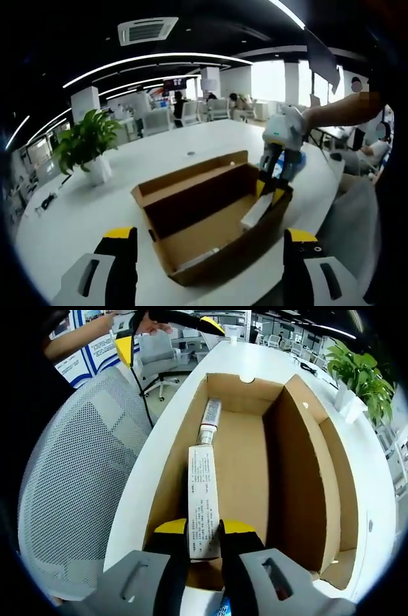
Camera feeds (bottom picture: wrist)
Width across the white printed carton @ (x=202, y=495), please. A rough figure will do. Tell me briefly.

Looks like 3 centimetres.

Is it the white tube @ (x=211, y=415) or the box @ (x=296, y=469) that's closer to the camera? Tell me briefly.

Going with the box.

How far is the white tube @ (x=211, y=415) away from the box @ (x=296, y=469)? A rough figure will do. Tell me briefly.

Best guess: 17 centimetres.

